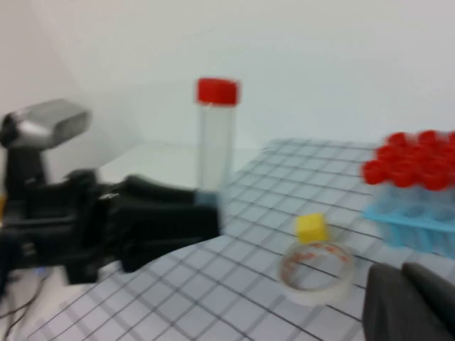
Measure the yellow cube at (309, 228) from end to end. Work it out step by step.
True size ≈ 3.3 cm
Endpoints: (296, 230), (325, 226)
Size in the image = √((325 - 296)² + (230 - 226)²) = 29 px
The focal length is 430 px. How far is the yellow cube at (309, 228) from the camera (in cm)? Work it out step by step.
Depth = focal length · true size / size in the image = 430 · 3.3 / 29 = 48.9 cm
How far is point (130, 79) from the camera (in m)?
1.089
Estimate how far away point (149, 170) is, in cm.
98.7
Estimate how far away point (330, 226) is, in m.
0.549
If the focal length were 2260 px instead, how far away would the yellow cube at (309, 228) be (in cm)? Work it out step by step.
Depth = focal length · true size / size in the image = 2260 · 3.3 / 29 = 257.2 cm
